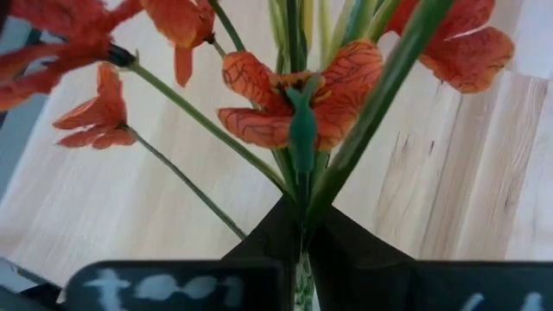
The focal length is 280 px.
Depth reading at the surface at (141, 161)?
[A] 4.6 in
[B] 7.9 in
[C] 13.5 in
C
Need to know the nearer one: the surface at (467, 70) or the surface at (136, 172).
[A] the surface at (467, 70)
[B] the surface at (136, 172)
A
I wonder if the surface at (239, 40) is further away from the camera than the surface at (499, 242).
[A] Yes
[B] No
A
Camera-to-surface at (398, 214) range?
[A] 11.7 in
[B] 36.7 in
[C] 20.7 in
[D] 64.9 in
A
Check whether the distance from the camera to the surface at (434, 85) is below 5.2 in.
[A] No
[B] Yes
A
